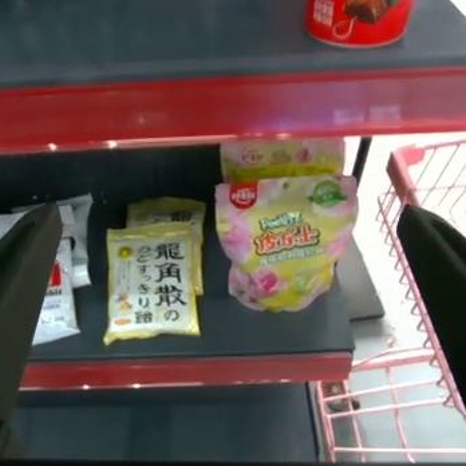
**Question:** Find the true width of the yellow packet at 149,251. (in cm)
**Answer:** 11.9 cm

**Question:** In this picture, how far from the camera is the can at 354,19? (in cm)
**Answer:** 26.6 cm

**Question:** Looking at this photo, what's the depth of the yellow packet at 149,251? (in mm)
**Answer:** 673 mm

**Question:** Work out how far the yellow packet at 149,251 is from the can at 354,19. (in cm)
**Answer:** 46.6 cm

